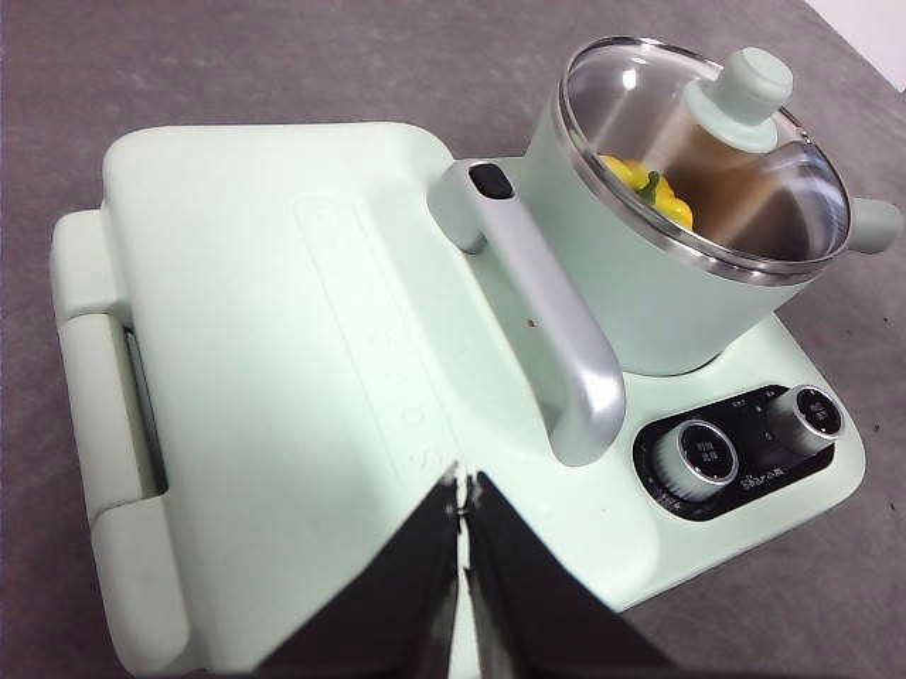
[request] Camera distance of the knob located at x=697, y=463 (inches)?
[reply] 11.3 in.
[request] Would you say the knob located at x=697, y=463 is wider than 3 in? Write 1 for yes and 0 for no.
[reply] 0
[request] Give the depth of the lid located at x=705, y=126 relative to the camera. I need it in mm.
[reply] 291 mm.
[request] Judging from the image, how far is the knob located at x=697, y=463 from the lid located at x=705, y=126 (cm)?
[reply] 15.2 cm.
